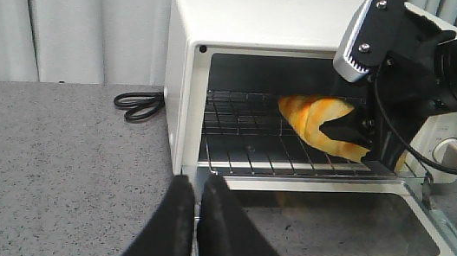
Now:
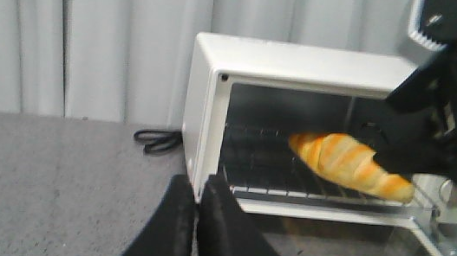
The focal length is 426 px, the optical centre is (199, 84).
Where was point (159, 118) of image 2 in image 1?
[140, 76]
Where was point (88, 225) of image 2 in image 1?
[65, 213]
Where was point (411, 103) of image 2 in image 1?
moved
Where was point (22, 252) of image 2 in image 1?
out of view
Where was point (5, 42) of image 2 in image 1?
out of view
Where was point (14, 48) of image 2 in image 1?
out of view
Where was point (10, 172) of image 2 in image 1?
out of view
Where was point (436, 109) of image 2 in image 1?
moved
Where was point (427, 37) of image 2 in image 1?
moved
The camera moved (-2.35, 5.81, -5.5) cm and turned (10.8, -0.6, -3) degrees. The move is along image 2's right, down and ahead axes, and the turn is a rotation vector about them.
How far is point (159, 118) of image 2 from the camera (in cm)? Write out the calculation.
In image 1: (140, 76)
Lens distortion: small
Corrected for the turn = (140, 76) rotated by (-10.8, 0.6, 3) degrees = (142, 154)
Parallax in y = 154 - 118 = 36 px
Pixels from centre = 154 - 84 = 70 px
Depth = (focal length · move down - pixels from centre · move ahead) / parallax = (426 · 5.81 - 70 · (-5.5)) / 36 = (2475.06 - (-385)) / 36 = 2860.06 / 36 = 79.4 cm
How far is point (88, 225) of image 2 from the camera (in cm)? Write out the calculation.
In image 1: (65, 213)
Lens distortion: small
Corrected for the turn = (65, 213) rotated by (-10.8, 0.6, 3) degrees = (50, 299)
Parallax in y = 299 - 225 = 74 px
Pixels from centre = 299 - 84 = 215 px
Depth = (focal length · move down - pixels from centre · move ahead) / parallax = (426 · 5.81 - 215 · (-5.5)) / 74 = (2475.06 - (-1182.5)) / 74 = 3657.56 / 74 = 49.4 cm
